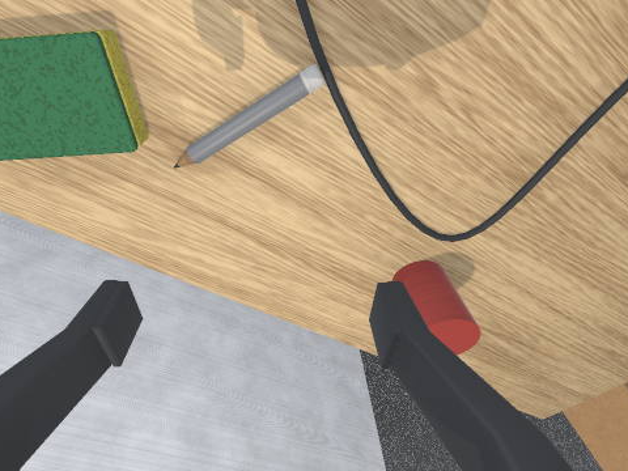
(1) The cylinder at <440, 305> from the sponge at <39, 94>, distance? In millimeters, please. Roughly is fine.
Solution: 299
(2) Can you see whether pixel <546, 35> or the sponge at <39, 94> is farther from the camera?
Solution: pixel <546, 35>
(3) How far is pixel <225, 24> from where the picture was taken? In millimeters, please. Roughly is fine.
Solution: 178
(4) How do the cylinder at <440, 305> and the marker at <253, 115> compare, which is closer to the camera?
Solution: marker
(5) i need the depth for pixel <221, 202>
In millimeters, please. Roughly is fine.
Solution: 245
